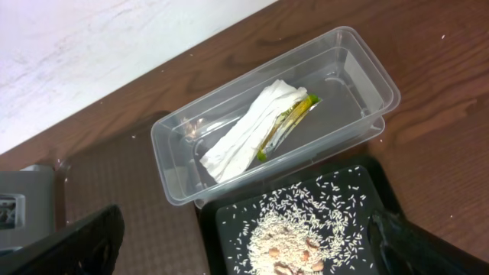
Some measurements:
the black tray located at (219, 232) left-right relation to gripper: left
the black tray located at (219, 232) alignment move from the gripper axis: 3.8 cm to the left, then 23.6 cm down
